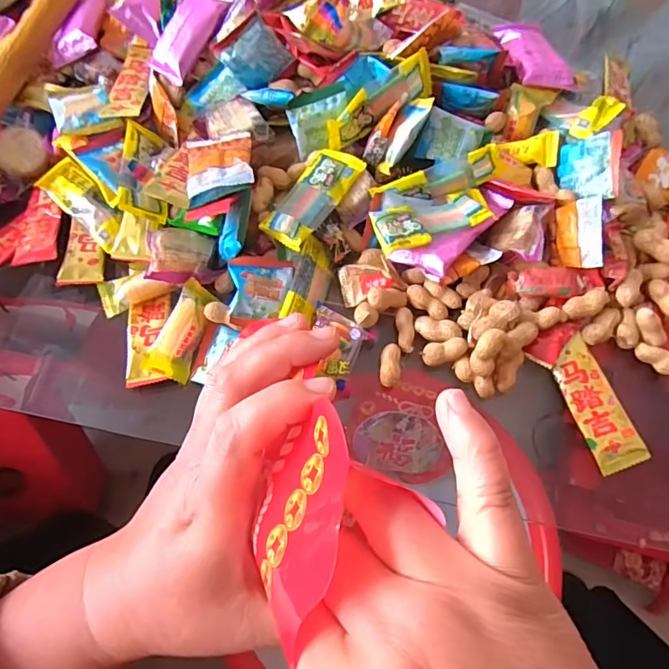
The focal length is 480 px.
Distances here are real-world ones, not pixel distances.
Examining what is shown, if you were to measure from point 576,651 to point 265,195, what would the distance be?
0.326 metres

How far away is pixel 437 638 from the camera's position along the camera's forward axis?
0.135 m

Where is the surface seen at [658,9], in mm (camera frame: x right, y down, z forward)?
(489, -492, 726)

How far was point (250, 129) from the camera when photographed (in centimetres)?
37.6

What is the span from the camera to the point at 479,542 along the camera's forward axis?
0.154 metres

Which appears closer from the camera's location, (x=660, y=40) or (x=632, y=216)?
(x=632, y=216)

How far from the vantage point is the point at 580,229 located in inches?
13.66

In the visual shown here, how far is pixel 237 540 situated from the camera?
0.195 metres

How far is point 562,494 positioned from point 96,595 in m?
0.698

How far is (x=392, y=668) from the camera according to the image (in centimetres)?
13.2

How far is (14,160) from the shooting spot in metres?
0.396

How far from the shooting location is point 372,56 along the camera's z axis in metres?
0.385

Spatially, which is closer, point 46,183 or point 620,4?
point 46,183

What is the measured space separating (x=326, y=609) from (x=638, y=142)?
0.461 meters

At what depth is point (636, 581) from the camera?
28.10 inches

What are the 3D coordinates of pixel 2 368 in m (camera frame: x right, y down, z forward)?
(-0.465, 0.047, 0.671)

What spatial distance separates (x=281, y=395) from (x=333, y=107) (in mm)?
273

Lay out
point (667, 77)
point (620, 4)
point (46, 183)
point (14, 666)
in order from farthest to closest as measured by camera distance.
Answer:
point (667, 77), point (620, 4), point (46, 183), point (14, 666)

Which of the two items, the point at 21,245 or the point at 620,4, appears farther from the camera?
the point at 620,4

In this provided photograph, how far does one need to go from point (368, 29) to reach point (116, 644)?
0.437 metres

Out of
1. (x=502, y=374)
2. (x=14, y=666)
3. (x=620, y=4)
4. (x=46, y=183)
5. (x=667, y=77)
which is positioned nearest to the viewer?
(x=14, y=666)

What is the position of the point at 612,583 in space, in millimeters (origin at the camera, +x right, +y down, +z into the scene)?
(415, 372, 717)

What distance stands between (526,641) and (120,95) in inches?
17.60
